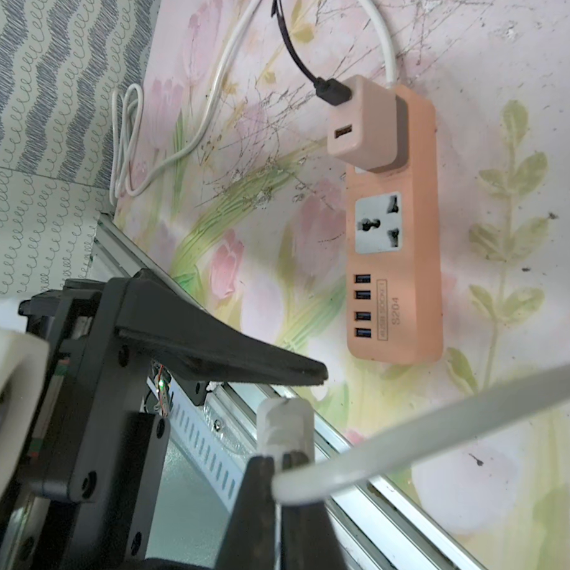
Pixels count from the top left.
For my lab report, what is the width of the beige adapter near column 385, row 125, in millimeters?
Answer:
Something like 56 mm.
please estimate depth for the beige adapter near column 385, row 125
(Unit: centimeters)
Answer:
Looks like 23.8 cm.
